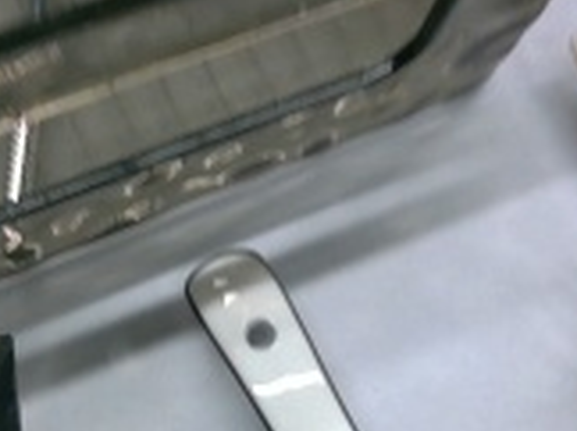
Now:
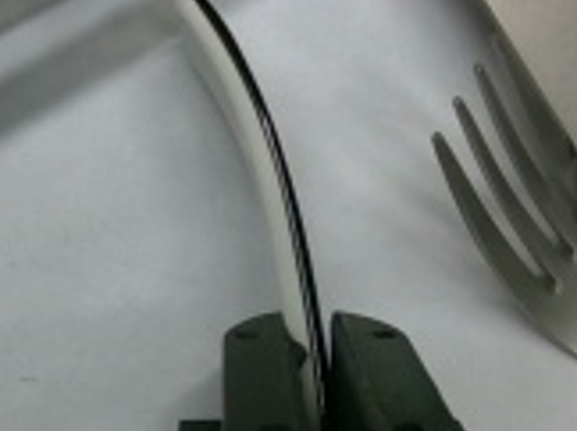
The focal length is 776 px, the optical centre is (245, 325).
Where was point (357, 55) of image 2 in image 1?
[567, 254]
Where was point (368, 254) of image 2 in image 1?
[563, 400]
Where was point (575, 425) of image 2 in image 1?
out of view
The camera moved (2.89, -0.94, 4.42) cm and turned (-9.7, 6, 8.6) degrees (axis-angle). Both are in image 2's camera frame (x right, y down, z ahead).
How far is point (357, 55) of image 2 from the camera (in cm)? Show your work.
Same point in image 1: (567, 254)
Lens distortion: small
Corrected for the turn = (567, 254) rotated by (9.7, -6, -8.6) degrees = (461, 82)
Parallax in x = 461 − 357 = 104 px
Pixels from centre = 461 − 245 = 216 px
Depth = (focal length × move right − pixels from centre × move ahead) ÷ parallax = (776 × 2.89 − 216 × 4.42) ÷ 104 = (2242.64 − 954.72) ÷ 104 = 1287.92 ÷ 104 = 12.4 cm
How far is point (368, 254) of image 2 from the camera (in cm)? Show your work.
Same point in image 1: (563, 400)
Lens distortion: small
Corrected for the turn = (563, 400) rotated by (9.7, -6, -8.6) degrees = (470, 227)
Parallax in x = 470 − 368 = 102 px
Pixels from centre = 470 − 245 = 225 px
Depth = (focal length × move right − pixels from centre × move ahead) ÷ parallax = (776 × 2.89 − 225 × 4.42) ÷ 102 = (2242.64 − 994.5) ÷ 102 = 1248.14 ÷ 102 = 12.2 cm
